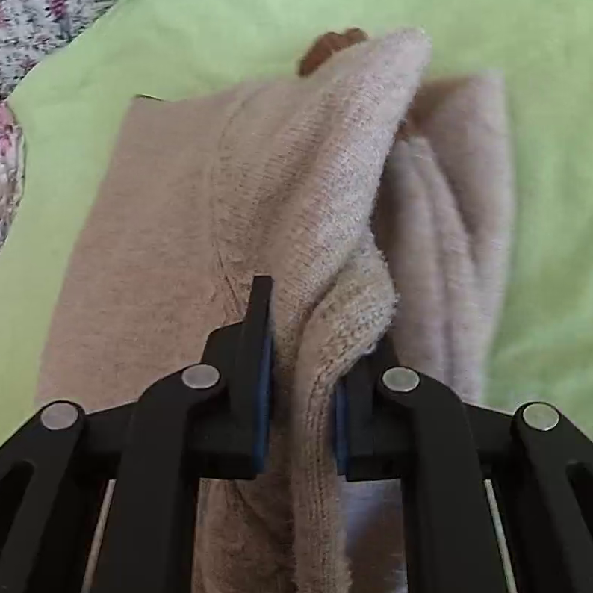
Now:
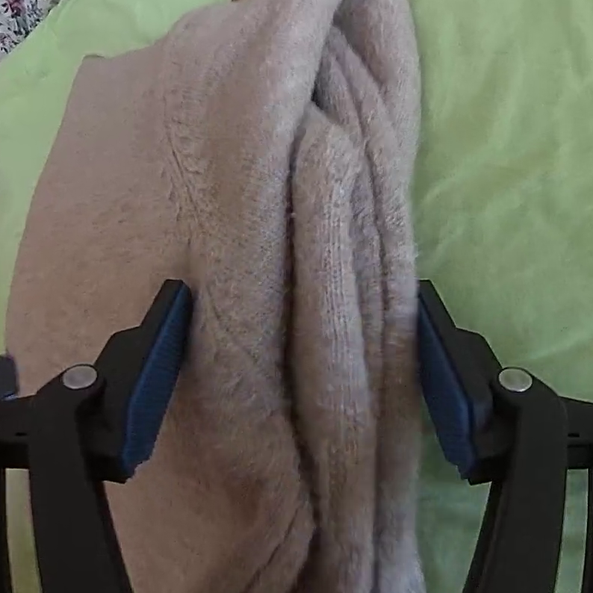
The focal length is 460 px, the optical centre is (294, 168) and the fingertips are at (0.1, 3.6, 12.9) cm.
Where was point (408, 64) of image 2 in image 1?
[505, 206]
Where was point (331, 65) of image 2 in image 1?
[417, 194]
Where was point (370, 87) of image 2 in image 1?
[458, 232]
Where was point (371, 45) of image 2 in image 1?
[466, 177]
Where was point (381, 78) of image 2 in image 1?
[472, 222]
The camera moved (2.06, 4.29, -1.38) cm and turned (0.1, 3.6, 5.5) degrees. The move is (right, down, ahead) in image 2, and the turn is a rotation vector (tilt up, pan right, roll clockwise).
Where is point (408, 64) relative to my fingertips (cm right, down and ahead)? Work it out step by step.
Match in image 1: (505, 206)
Lens distortion: large, but it has little effect on this depth
Corrected for the turn = (505, 206) rotated by (-0.1, -3.6, -5.5) degrees = (474, 187)
Parallax in y = 187 - 64 = 123 px
Pixels from centre = 187 - 168 = 19 px
Depth = (focal length * move down - pixels from centre * move ahead) / parallax = (460 * 4.29 - 19 * (-1.38)) / 123 = (1973.4 - (-26.22)) / 123 = 1999.62 / 123 = 16.3 cm
Right of the camera: about 4.2 cm
Down from the camera: about -3.8 cm
From the fingertips = (right, down, depth) - fingertips = (4.2, -3.8, 16.3) - (0.1, 3.6, 12.9) = (4.1, -7.4, 3.4) cm
Would the fingertips close on that exact spot? no
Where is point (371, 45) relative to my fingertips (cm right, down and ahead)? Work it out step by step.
Match in image 1: (466, 177)
Lens distortion: small
Corrected for the turn = (466, 177) rotated by (-0.1, -3.6, -5.5) degrees = (434, 163)
Parallax in y = 163 - 45 = 118 px
Pixels from centre = 163 - 168 = -5 px
Depth = (focal length * move down - pixels from centre * move ahead) / parallax = (460 * 4.29 - (-5) * (-1.38)) / 118 = (1973.4 - 6.9) / 118 = 1966.5 / 118 = 16.7 cm
Right of the camera: about 2.9 cm
Down from the camera: about -4.6 cm
From the fingertips = (right, down, depth) - fingertips = (2.9, -4.6, 16.7) - (0.1, 3.6, 12.9) = (2.8, -8.2, 3.8) cm
Would the fingertips close on that exact spot? no
